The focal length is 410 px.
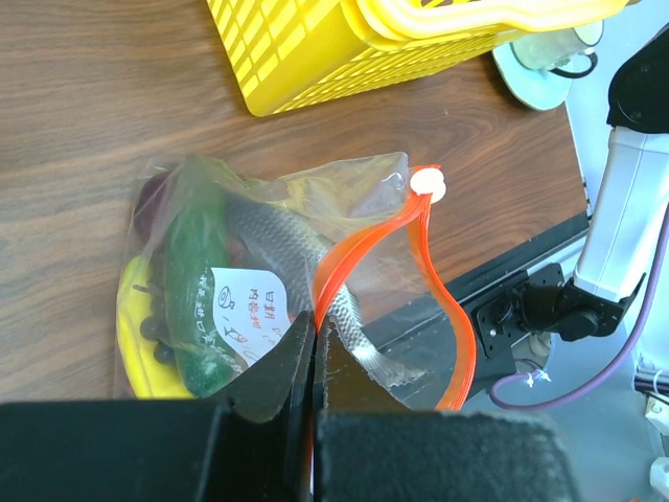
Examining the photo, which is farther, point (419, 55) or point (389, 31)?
point (419, 55)

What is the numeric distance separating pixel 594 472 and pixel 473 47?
687mm

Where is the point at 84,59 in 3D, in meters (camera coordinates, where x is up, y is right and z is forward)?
(0.155, -0.204, 0.319)

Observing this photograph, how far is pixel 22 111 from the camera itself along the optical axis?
0.298 meters

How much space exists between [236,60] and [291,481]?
0.365 meters

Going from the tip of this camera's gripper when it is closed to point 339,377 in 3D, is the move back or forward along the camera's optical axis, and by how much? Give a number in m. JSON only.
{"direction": "back", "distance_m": 0.057}

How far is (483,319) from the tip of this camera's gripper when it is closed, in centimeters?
42.7

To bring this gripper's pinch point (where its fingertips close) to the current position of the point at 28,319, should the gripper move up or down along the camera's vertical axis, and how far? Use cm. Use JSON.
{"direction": "down", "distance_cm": 2.3}

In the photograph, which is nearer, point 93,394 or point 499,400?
point 93,394

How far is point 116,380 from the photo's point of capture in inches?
12.71

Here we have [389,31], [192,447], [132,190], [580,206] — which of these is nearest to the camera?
[192,447]

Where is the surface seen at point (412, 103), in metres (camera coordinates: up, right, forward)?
(0.183, 0.086, 0.491)

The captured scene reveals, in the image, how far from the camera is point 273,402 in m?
0.075

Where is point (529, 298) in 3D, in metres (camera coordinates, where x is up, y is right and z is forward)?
(-0.059, 0.252, 0.543)

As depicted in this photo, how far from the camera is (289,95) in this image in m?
0.320

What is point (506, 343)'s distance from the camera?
546 mm

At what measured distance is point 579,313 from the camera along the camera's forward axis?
0.457 metres

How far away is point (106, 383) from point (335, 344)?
289 mm

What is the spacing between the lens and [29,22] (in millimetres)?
303

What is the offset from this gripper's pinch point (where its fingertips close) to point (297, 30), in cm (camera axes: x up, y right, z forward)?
(16.4, -1.9, 10.5)

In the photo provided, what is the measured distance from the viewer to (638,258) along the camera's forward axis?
15.68 inches

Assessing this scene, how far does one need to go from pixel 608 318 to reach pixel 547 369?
186mm

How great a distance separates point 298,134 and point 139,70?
150mm

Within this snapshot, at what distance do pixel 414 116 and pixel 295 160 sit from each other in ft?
0.571

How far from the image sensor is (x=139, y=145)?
13.28 inches

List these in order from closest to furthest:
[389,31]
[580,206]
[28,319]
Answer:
1. [389,31]
2. [28,319]
3. [580,206]

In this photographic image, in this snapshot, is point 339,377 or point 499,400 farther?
point 499,400
